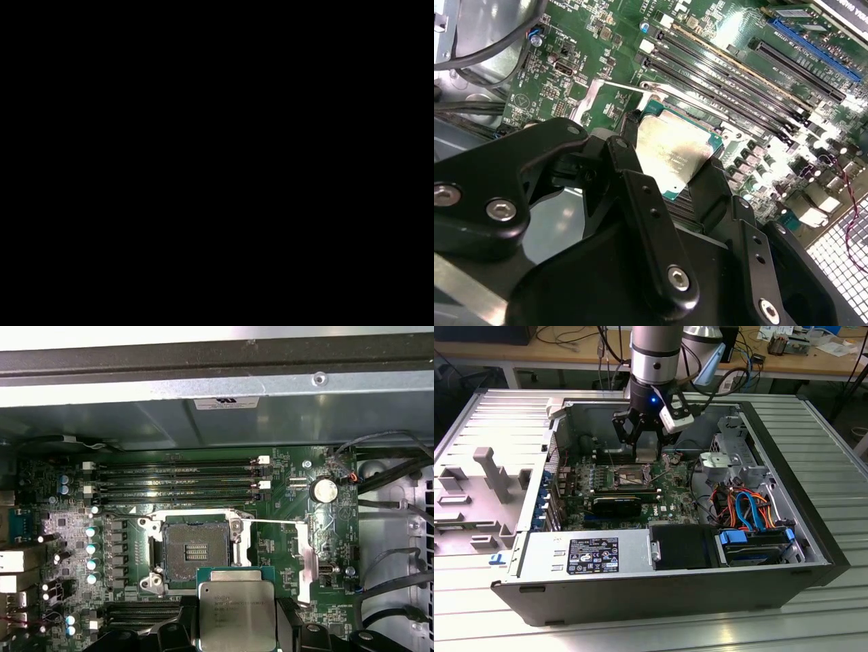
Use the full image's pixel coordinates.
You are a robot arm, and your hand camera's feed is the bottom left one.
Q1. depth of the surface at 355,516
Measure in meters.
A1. 0.234

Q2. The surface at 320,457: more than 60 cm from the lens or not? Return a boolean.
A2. false

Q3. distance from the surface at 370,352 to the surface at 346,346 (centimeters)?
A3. 0.8

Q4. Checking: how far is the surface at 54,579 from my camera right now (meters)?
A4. 0.242

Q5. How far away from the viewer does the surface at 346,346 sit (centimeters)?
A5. 8.6

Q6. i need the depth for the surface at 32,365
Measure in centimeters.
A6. 9.0

